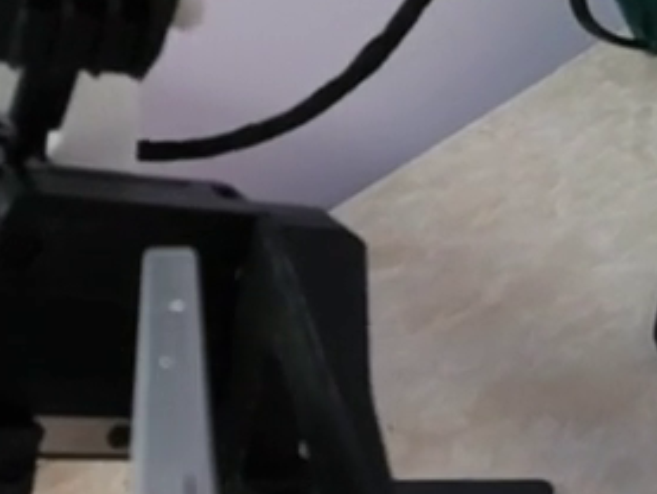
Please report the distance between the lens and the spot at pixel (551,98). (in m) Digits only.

0.784

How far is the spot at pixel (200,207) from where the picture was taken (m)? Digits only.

0.226

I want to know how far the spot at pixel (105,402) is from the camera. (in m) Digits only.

0.244

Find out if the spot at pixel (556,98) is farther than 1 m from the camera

no

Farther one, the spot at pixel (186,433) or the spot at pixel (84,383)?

spot at pixel (84,383)

